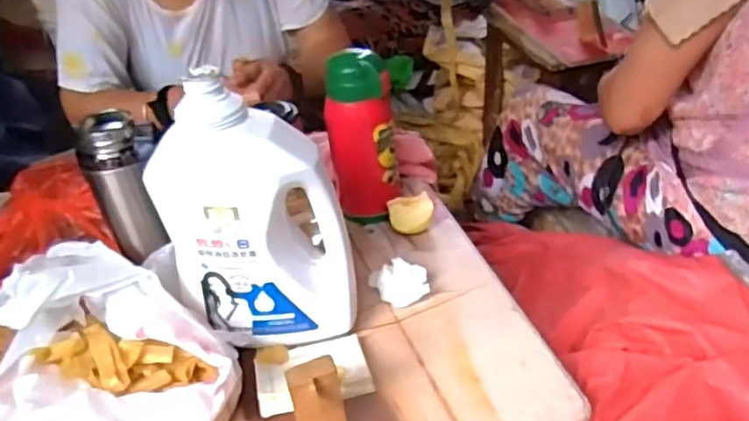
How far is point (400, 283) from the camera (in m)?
0.680
